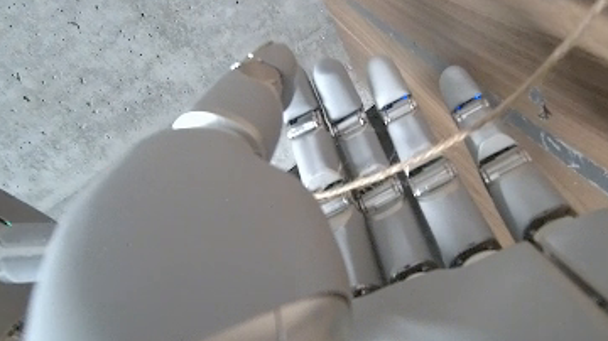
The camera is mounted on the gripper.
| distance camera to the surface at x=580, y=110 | 18 cm |
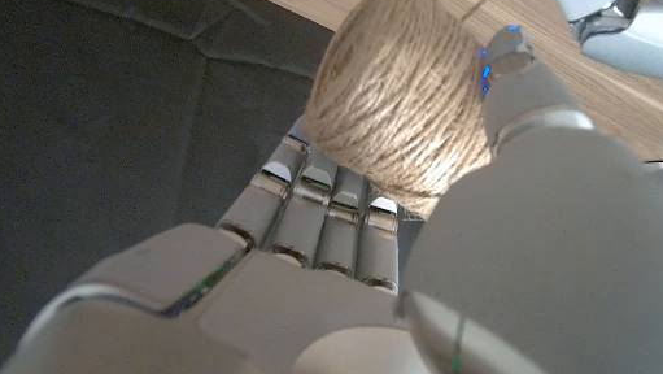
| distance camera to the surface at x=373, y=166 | 11 cm |
